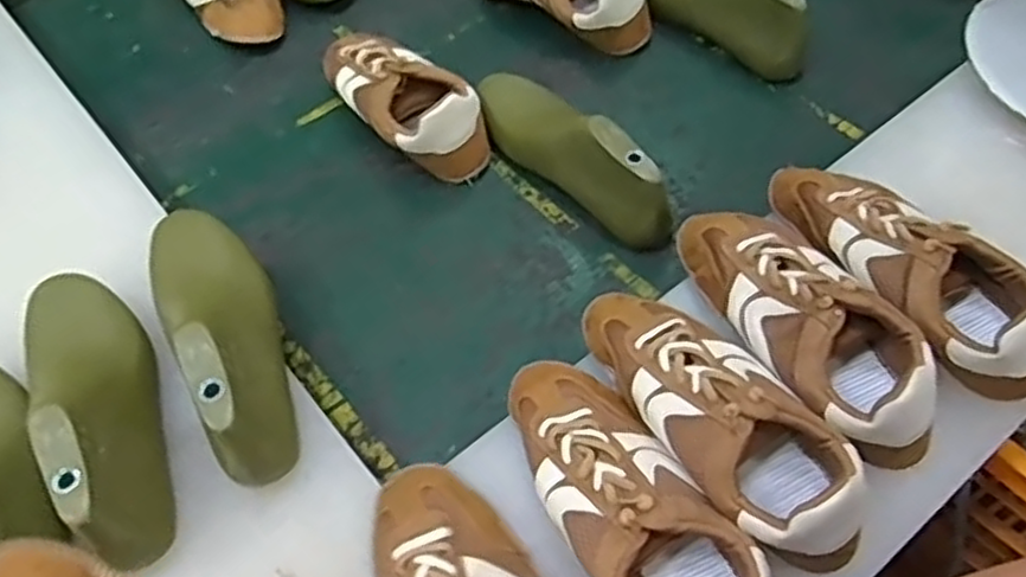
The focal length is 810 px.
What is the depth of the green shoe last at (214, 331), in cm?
58.1
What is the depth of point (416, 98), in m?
0.744
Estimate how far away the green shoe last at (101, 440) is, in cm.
55.5
